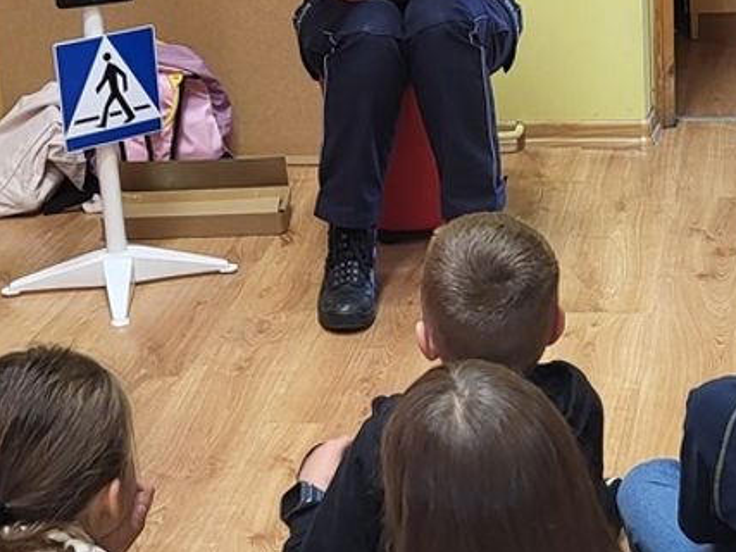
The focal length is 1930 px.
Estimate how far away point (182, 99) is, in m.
4.08
